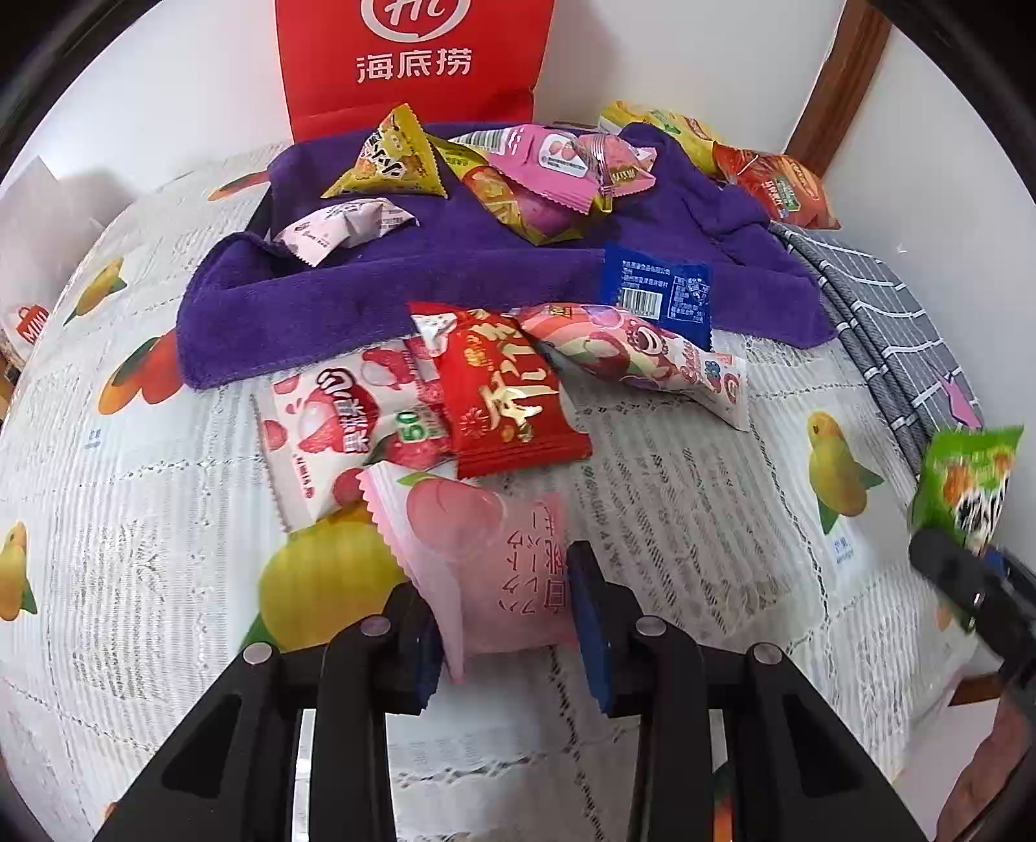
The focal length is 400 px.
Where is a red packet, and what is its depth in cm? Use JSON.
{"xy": [506, 402], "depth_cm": 12.9}
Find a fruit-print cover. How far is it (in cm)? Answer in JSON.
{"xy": [680, 519], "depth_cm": 14.1}
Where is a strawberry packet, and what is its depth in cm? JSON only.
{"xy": [331, 421], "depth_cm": 12.6}
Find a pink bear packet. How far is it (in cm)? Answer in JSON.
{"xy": [641, 357], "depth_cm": 14.8}
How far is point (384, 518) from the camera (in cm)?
9.9
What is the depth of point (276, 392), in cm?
13.8
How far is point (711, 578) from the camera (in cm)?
12.9
